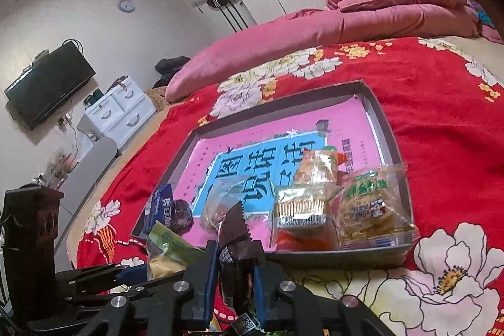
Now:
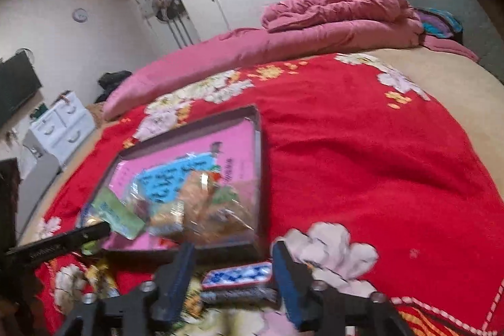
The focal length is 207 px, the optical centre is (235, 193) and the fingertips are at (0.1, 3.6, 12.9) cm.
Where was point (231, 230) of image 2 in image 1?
[384, 228]
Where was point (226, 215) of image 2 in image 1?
[381, 209]
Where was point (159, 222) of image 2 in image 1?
[287, 211]
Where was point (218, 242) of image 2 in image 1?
[366, 243]
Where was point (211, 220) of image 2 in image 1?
[355, 214]
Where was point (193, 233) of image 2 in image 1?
[334, 229]
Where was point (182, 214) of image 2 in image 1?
[323, 206]
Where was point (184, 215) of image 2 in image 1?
[324, 207]
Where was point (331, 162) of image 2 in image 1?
[454, 152]
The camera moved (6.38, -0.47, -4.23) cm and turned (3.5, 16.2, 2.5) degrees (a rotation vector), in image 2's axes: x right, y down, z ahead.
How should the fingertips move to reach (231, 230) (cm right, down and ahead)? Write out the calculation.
Same point in image 1: (384, 228)
Lens distortion: too large to triangulate
Depth by eye ≈ 15.9 cm
Right of the camera = (x - centre x) * depth / focal length = (231 - 235) * 15.9 / 207 = -0.3 cm
Down from the camera = (y - centre y) * depth / focal length = (230 - 193) * 15.9 / 207 = 2.8 cm
Offset = (right, down, depth) - fingertips = (-0.3, 2.8, 15.9) - (0.1, 3.6, 12.9) = (-0.4, -0.8, 3.0) cm
Between the fingers? no
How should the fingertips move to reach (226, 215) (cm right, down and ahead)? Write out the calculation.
Same point in image 1: (381, 209)
Lens distortion: too large to triangulate
Depth by eye ≈ 16.3 cm
Right of the camera = (x - centre x) * depth / focal length = (226 - 235) * 16.3 / 207 = -0.7 cm
Down from the camera = (y - centre y) * depth / focal length = (215 - 193) * 16.3 / 207 = 1.7 cm
Offset = (right, down, depth) - fingertips = (-0.7, 1.7, 16.3) - (0.1, 3.6, 12.9) = (-0.8, -1.9, 3.4) cm
Between the fingers? no
